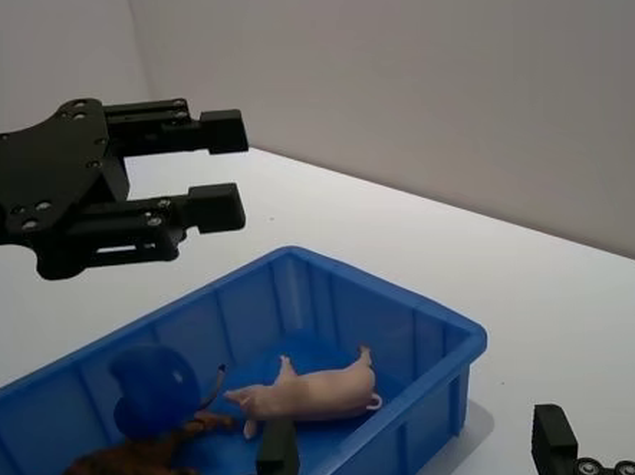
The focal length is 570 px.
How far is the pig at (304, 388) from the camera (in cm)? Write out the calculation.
Actual size ~ 8.6 cm
Opposite edges: (236, 403), (374, 373)
Apparent size = sqrt((374 - 236)**2 + (403 - 373)**2) = 141 px
Depth = focal length * actual size / apparent size = 570 * 8.6 / 141 = 34.8 cm
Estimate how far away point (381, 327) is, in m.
0.382
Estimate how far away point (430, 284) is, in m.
0.503
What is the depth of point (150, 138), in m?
0.264
